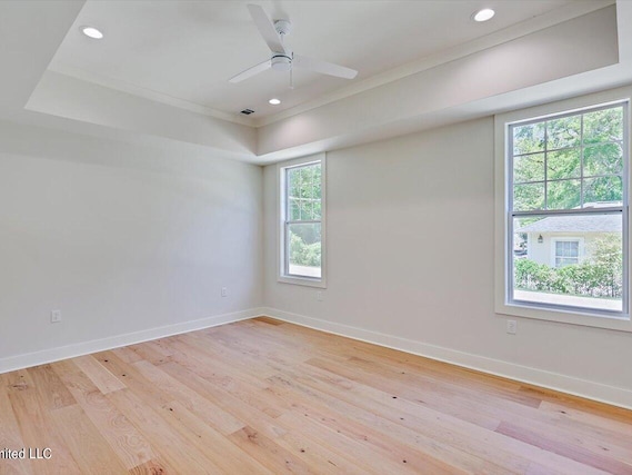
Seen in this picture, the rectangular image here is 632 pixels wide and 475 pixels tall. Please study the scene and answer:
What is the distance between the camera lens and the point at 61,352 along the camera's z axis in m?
3.58

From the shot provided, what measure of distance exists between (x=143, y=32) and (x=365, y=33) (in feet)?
5.53

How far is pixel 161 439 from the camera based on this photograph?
7.16 feet

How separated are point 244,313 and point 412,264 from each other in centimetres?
270

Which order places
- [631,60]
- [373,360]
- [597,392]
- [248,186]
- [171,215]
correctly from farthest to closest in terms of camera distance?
[248,186] > [171,215] > [373,360] > [597,392] > [631,60]

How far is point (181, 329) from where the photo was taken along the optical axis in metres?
4.54

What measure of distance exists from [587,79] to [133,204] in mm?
4431

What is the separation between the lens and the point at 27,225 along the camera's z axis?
3.41 metres

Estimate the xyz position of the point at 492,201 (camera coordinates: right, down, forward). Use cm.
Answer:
(161, -32, 324)

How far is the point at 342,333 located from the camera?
174 inches

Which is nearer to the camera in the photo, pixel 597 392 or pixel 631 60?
pixel 631 60

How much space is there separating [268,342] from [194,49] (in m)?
3.08

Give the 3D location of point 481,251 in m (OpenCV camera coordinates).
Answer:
(1.55, 0.14, 3.32)

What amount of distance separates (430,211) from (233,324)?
120 inches

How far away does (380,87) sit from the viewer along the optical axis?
346cm

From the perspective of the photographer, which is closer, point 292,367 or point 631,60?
point 631,60

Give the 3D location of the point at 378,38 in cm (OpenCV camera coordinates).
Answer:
(49, -156, 278)

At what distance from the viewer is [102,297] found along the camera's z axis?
12.8 feet

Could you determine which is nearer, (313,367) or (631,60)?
(631,60)

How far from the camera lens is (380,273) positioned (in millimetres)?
4082

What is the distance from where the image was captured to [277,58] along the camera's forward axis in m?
2.45

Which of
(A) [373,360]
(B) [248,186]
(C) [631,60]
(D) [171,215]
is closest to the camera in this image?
(C) [631,60]

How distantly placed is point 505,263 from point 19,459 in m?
3.74
